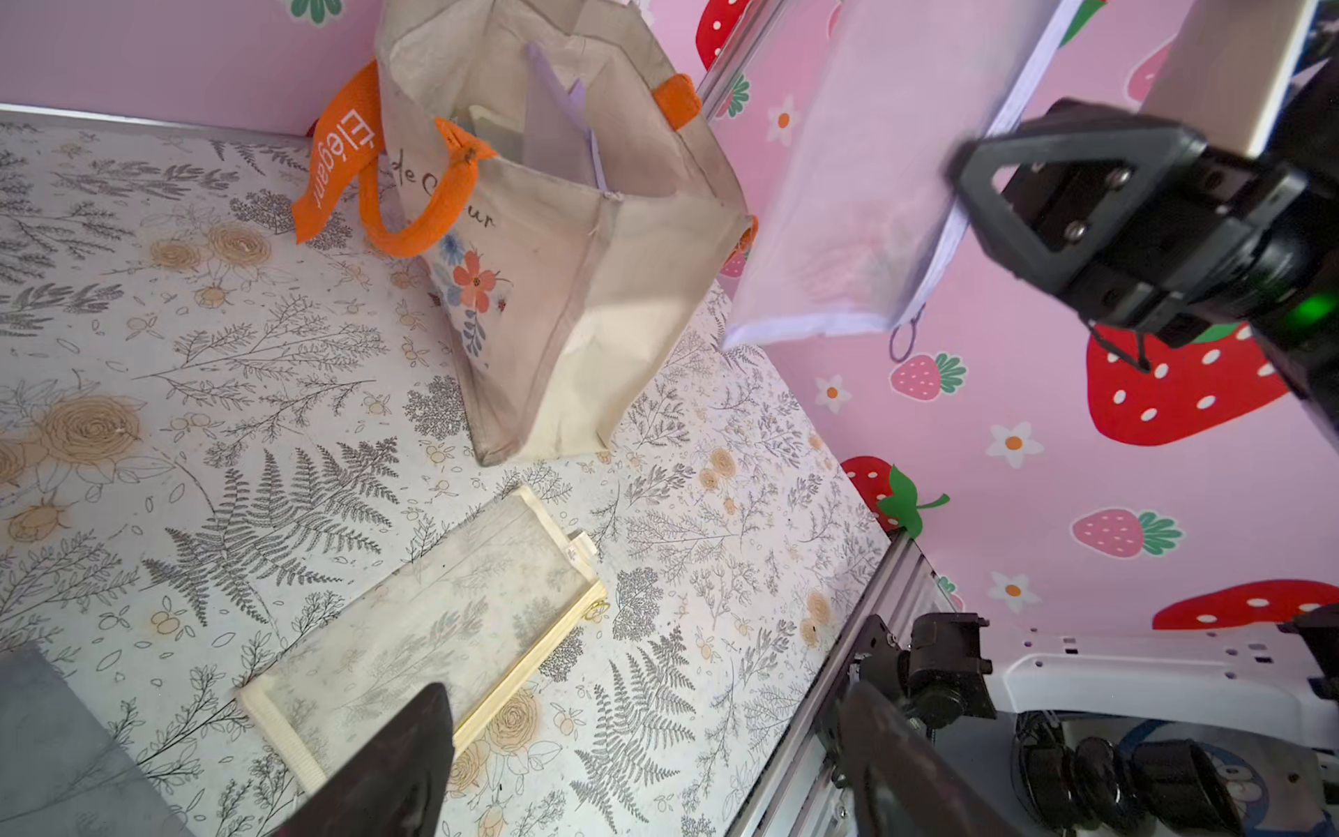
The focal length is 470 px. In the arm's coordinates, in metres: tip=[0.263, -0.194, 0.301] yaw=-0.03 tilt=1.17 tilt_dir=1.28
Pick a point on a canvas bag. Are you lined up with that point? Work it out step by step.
Canvas bag: pixel (574, 274)
Going straight down, the gripper lands at: (417, 765)
Gap right in the picture ≈ -0.003 m
Gap up in the picture ≈ 0.234 m
Picture right, in the arm's axes = (cos(yaw), sin(yaw)) = (cos(-0.03), sin(-0.03)) = (1.000, -0.030)
Picture up, in the arm's axes = (-sin(yaw), cos(yaw)) = (0.030, 1.000)
Move = gap right * picture right + gap up * picture up = -0.003 * (1.000, -0.030) + 0.234 * (0.030, 1.000) = (0.004, 0.234) m
New position = tip + move = (0.263, -0.194) + (0.004, 0.234) = (0.267, 0.040) m
Distance to move = sqrt(0.004^2 + 0.234^2) = 0.234 m
Lined up (within 0.02 m)? 0.234 >= 0.02, so no
